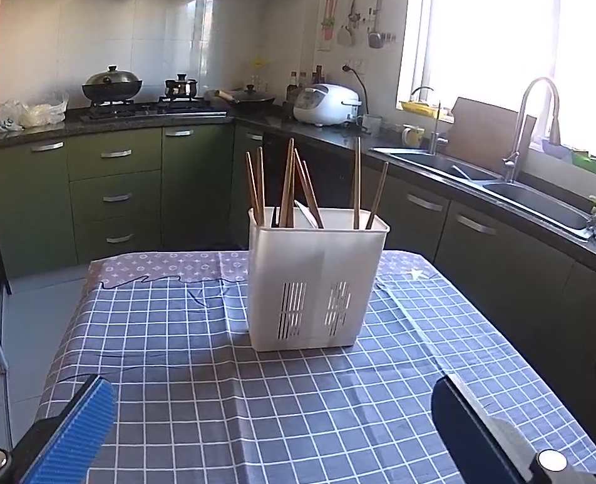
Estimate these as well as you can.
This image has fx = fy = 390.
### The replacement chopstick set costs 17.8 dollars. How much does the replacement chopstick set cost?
17.8 dollars

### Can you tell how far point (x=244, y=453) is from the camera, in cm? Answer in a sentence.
That's 30.1 centimetres.

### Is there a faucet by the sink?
Yes, there is.

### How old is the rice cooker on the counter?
I can't tell the rice cooker's age from a photo.

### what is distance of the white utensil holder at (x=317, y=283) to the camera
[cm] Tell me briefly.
Estimated at 40.7 centimetres.

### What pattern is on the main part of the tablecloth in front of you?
A grid of white lines

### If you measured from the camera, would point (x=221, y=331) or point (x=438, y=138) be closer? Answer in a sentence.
The nearer one is point (x=221, y=331).

